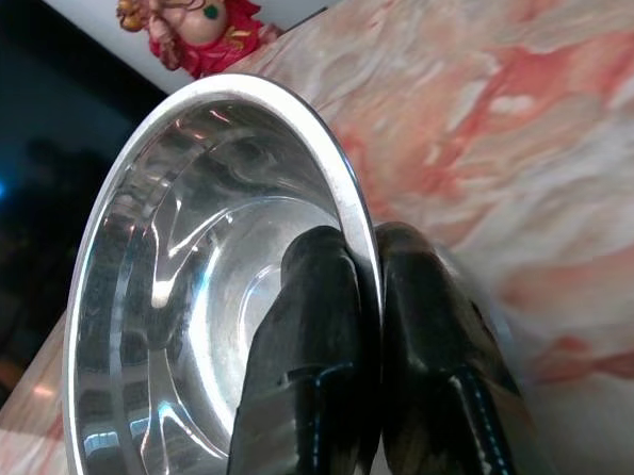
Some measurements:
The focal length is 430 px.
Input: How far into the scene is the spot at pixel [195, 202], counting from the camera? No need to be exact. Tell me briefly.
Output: I'd estimate 17cm.
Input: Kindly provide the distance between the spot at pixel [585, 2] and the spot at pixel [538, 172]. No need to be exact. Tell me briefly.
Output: Best guess: 11cm.
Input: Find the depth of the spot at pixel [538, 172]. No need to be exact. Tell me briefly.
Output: I'd say 18cm.
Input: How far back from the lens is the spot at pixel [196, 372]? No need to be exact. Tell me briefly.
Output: Maybe 17cm.
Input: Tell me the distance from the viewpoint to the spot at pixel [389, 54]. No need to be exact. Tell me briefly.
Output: It's about 34cm away.
